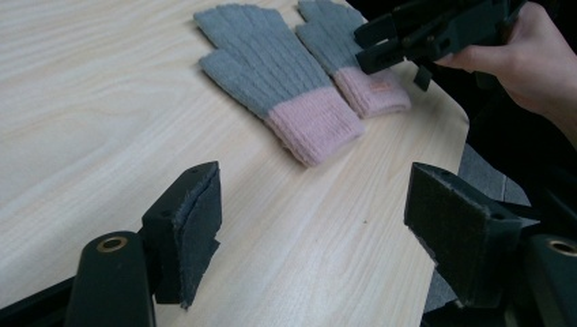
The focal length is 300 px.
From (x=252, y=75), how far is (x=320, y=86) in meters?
0.060

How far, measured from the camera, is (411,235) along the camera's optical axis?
23.7 cm

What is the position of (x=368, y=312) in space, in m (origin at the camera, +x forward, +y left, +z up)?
(0.189, -0.051, -0.096)

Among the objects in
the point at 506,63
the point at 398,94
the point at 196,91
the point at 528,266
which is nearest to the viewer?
the point at 528,266

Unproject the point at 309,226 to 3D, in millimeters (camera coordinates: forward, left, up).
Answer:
(200, -14, -43)

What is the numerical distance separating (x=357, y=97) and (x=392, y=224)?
114 millimetres

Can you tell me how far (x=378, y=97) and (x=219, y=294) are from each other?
21.5cm

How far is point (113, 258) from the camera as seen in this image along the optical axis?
0.201 ft

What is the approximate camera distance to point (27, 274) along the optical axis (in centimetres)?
12.8

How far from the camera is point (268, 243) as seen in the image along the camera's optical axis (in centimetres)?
18.2

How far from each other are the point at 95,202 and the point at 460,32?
279 millimetres

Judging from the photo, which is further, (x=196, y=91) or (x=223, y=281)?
(x=196, y=91)

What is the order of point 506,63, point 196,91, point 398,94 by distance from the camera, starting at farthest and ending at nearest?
point 398,94, point 506,63, point 196,91

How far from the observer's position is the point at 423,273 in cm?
22.5

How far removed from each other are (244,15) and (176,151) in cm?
14.5

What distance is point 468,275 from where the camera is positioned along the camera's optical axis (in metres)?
0.073

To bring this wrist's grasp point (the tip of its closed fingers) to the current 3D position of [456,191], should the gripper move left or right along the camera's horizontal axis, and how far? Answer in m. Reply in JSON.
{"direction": "right", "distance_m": 0.036}

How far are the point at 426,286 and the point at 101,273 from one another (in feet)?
0.741

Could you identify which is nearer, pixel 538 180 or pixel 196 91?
pixel 196 91

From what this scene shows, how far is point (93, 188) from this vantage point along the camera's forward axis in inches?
6.06

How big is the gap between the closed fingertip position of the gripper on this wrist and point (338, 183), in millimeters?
119

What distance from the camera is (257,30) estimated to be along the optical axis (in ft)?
0.843

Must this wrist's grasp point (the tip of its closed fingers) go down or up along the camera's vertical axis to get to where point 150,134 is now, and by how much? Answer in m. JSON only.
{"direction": "up", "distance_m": 0.026}

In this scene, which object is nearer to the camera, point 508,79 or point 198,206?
point 198,206

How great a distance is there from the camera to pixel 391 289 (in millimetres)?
205

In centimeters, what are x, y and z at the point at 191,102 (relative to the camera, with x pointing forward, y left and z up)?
(20.5, 6.8, 4.2)

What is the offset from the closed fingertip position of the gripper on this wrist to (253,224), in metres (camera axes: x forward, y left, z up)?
(0.070, 0.031, -0.030)
